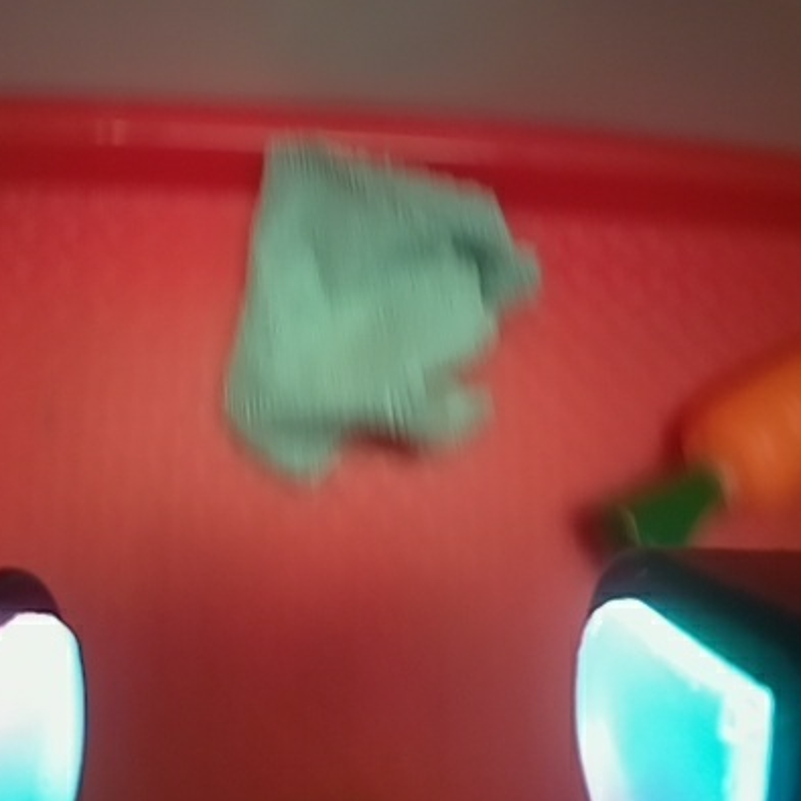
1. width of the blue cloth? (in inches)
2.3 inches
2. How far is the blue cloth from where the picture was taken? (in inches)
6.0 inches
